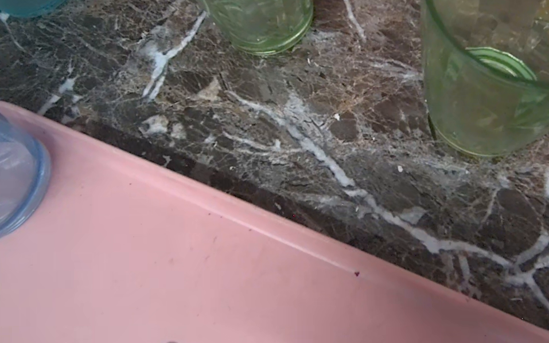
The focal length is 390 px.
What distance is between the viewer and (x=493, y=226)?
179 mm

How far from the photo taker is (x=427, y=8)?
4.87 inches

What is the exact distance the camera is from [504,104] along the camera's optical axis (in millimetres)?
123

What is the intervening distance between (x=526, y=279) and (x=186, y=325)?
166mm

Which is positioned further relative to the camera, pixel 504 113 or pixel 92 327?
pixel 92 327

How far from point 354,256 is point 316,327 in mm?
35

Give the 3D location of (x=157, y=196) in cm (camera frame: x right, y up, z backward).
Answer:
(-6.0, -1.2, -23.0)

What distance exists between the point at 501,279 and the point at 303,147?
0.121m

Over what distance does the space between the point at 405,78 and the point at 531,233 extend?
0.105 meters

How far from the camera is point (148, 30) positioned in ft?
0.896

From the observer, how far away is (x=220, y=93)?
0.803 feet

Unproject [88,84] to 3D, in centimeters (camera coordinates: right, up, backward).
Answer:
(-11.1, 5.2, -27.0)

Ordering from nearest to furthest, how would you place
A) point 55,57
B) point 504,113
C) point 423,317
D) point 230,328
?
point 504,113 < point 423,317 < point 230,328 < point 55,57

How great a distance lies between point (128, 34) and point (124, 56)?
0.051 feet

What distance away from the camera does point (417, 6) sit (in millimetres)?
228

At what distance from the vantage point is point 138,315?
0.213 meters

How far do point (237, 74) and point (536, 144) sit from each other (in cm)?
17.8

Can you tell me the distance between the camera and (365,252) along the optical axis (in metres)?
0.194

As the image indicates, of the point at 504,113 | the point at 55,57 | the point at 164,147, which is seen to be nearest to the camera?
the point at 504,113

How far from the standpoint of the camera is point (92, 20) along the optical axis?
28.6 centimetres

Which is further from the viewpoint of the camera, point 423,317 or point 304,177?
point 304,177

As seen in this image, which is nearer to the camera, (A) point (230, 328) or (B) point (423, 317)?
(B) point (423, 317)

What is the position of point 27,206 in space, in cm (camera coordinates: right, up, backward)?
(-12.5, -1.6, -24.1)
